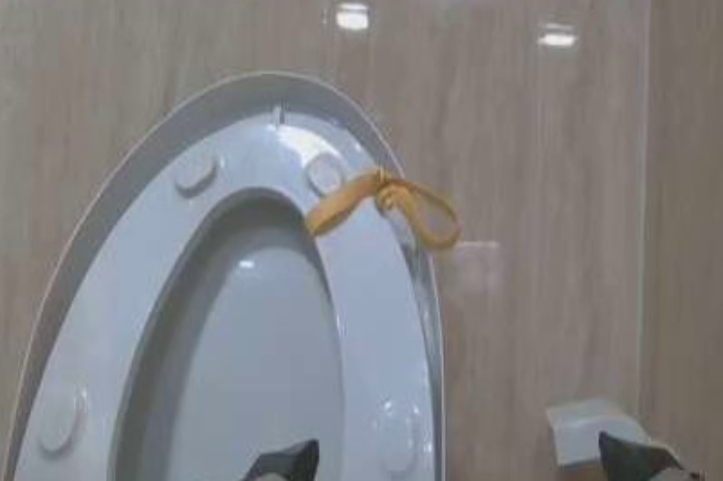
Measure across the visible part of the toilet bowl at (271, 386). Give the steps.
True span ≈ 37.4 cm
Edge pixels: (22, 383), (440, 389)
Span in the image = √((440 - 22)² + (389 - 383)²) = 418 px
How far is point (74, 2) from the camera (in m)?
0.74
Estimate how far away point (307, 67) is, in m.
0.72
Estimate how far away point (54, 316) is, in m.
0.53
